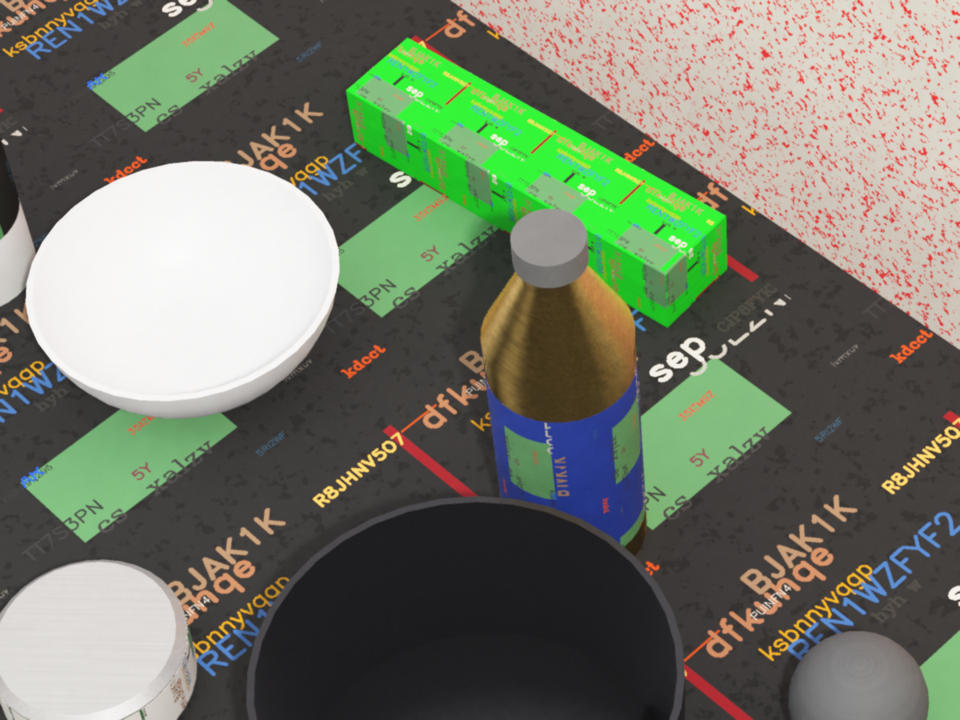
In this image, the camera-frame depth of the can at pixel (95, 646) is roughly 3.9 ft.
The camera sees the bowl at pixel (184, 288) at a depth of 4.4 ft.
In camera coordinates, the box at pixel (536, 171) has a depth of 4.3 ft.
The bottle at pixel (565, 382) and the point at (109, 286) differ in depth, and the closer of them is the bottle at pixel (565, 382).
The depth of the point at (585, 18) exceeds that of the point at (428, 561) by 1.5 ft.
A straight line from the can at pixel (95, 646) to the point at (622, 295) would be 1.0 ft long.
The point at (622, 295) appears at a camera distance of 4.3 ft.
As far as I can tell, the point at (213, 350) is 4.3 ft from the camera.
